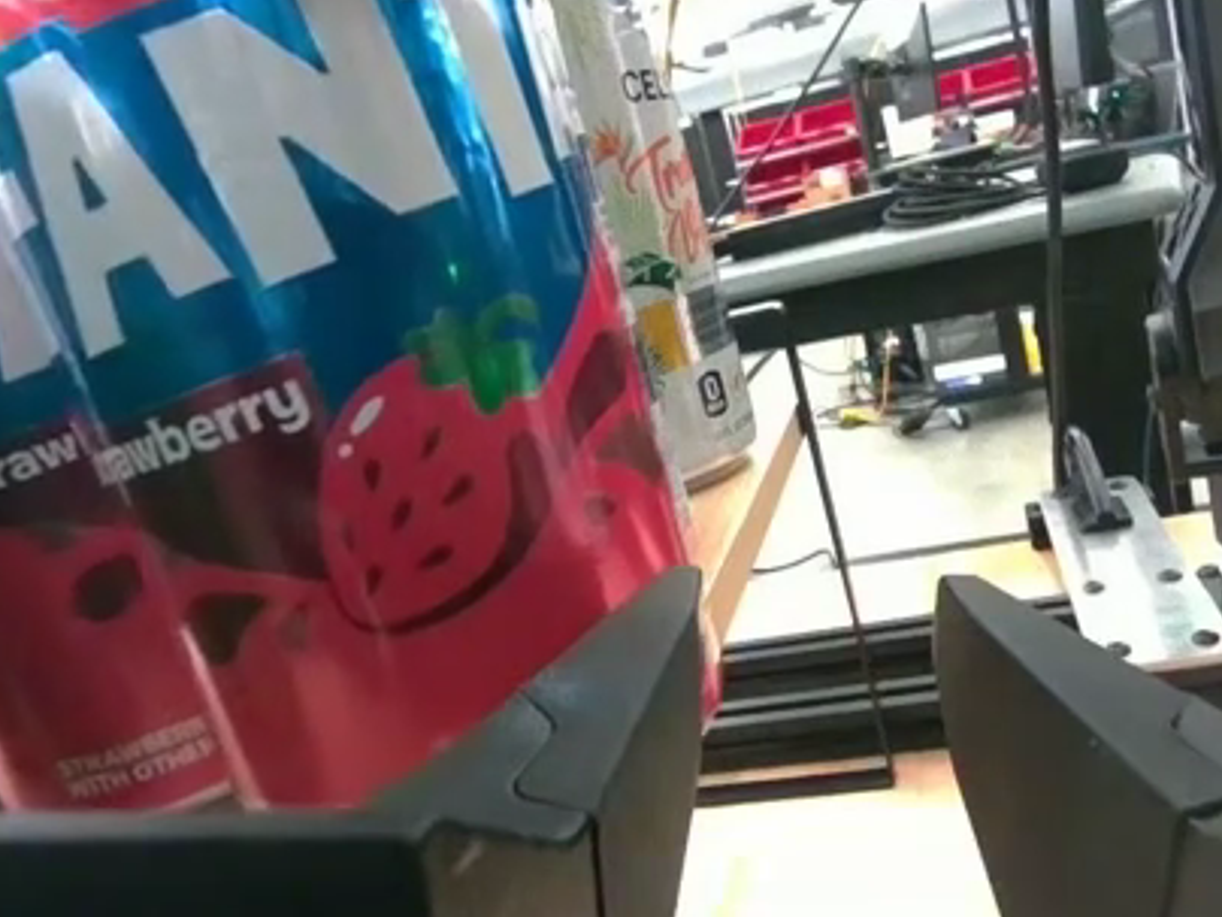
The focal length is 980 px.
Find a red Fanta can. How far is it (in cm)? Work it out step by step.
Location: (243, 68)
Edge pixels: (88, 382), (579, 176)
Apparent size = sqrt((579 - 88)^2 + (382 - 176)^2) = 532 px
Physical size ≈ 6.5 cm
Depth = focal length * physical size / apparent size = 980 * 6.5 / 532 = 12.0 cm
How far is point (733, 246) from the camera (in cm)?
93.7
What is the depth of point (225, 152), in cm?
11.1
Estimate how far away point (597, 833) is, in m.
0.06
